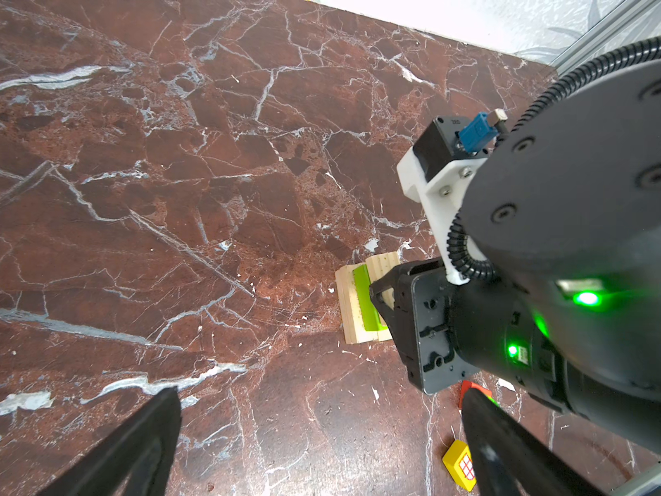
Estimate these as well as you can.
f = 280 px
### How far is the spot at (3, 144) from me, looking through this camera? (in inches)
Approximately 9.5 in

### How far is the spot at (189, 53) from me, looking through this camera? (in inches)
Approximately 13.1 in

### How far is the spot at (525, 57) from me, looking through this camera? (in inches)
Approximately 24.8 in

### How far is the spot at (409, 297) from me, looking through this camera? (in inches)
Approximately 6.3 in

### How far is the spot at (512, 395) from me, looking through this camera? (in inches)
Approximately 14.4 in

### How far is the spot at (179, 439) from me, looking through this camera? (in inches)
Approximately 9.2 in

